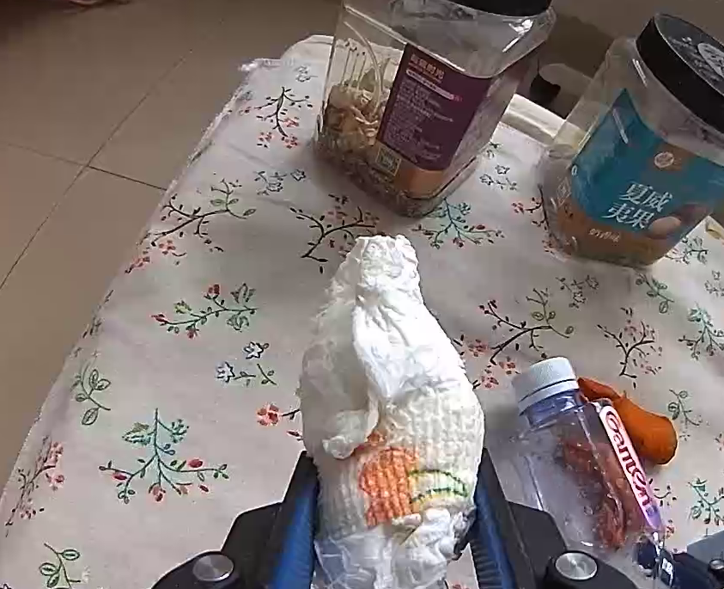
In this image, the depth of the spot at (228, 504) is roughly 21.8 cm.
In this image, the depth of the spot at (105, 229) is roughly 58.8 cm.
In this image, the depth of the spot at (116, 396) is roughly 23.0 cm.
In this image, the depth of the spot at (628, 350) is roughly 30.9 cm.
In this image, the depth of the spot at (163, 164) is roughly 65.7 cm.
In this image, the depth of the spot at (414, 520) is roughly 9.0 cm.
